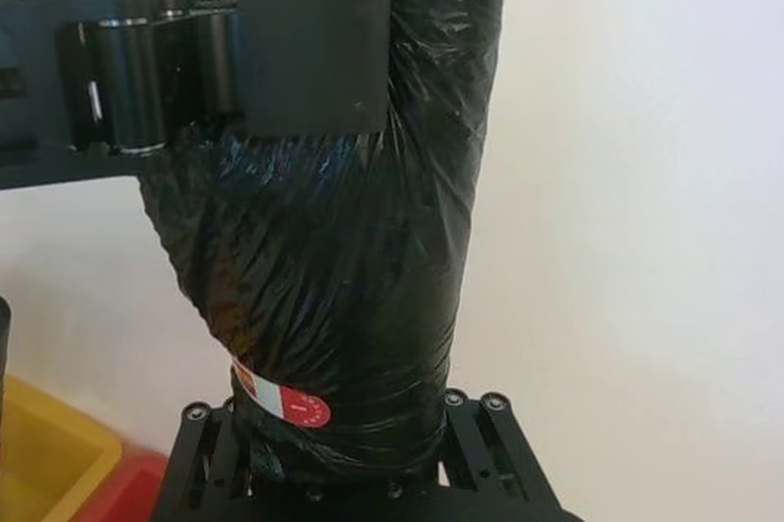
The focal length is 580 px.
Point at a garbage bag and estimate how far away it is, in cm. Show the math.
Location: (318, 250)
Edge pixels: (142, 192), (469, 226)
Span in the image = √((469 - 142)² + (226 - 192)²) = 329 px
Physical span ≈ 5.2 cm
Depth = focal length · physical span / span in the image = 580 · 5.2 / 329 = 9.2 cm
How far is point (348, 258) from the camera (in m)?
0.087
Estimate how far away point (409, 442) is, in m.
0.117
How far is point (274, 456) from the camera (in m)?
0.119
